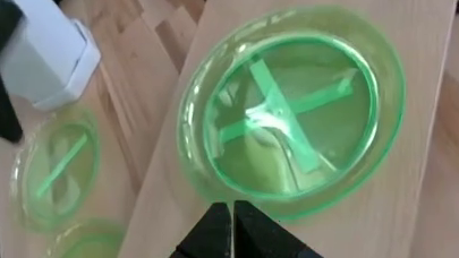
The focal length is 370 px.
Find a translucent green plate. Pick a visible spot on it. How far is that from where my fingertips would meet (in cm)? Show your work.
Where the fingertips would meet: at (231, 218), depth ≈ 10.9 cm
Translucent green plate: at (292, 104), depth ≈ 25.8 cm
Ahead = object depth - fingertip depth = 25.8 - 10.9 = 14.9 cm
Right of the fingertips ≈ 5.8 cm
Down from the fingertips ≈ -5.4 cm
Total distance = √(ahead² + right² + down²) = √(14.9² + 5.8² + (-5.4)²) = 16.9 cm
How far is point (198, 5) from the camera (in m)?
0.416
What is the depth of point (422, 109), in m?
0.214
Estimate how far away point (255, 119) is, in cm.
26.9
